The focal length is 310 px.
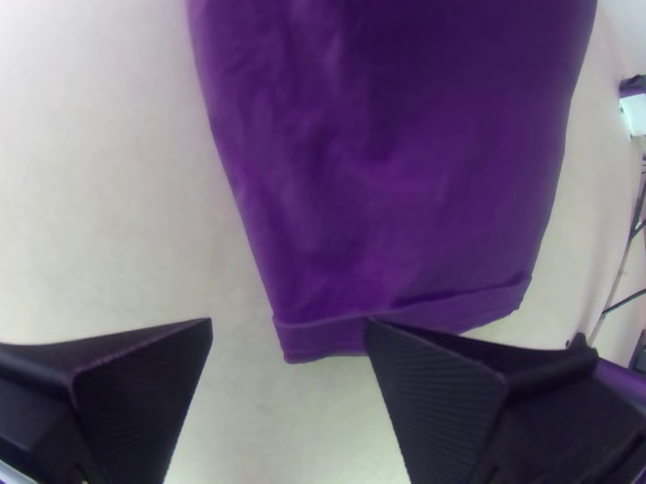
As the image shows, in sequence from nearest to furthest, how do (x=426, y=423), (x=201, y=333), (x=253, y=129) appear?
(x=426, y=423) < (x=201, y=333) < (x=253, y=129)

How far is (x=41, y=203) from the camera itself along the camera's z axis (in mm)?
102

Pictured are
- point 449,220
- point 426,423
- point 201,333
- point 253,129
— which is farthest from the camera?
point 449,220

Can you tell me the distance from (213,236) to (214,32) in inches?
3.58

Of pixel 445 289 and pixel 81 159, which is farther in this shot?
pixel 445 289

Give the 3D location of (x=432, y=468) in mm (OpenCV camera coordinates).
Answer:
(32, 60, 63)

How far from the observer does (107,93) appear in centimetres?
10.7

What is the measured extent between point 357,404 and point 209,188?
5.19 inches

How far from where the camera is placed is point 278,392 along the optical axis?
138 mm

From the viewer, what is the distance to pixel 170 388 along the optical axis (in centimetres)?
7.2

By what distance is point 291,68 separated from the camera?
0.115 m

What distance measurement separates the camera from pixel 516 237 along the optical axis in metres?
0.158

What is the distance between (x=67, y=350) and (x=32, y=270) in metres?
0.107

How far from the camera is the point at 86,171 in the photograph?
10.8 cm

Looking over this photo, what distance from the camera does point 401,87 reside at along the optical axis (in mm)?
131

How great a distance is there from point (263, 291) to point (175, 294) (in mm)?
39

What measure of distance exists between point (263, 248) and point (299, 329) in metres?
0.037

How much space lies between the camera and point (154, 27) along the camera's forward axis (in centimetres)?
10.9

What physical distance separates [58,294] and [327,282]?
13.1cm

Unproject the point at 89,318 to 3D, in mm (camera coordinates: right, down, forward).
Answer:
(-110, 37, 113)

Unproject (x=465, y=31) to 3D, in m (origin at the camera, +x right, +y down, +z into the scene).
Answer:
(0.091, -0.127, 0.143)

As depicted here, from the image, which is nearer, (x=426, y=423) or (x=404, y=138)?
(x=426, y=423)

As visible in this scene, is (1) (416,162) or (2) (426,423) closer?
(2) (426,423)
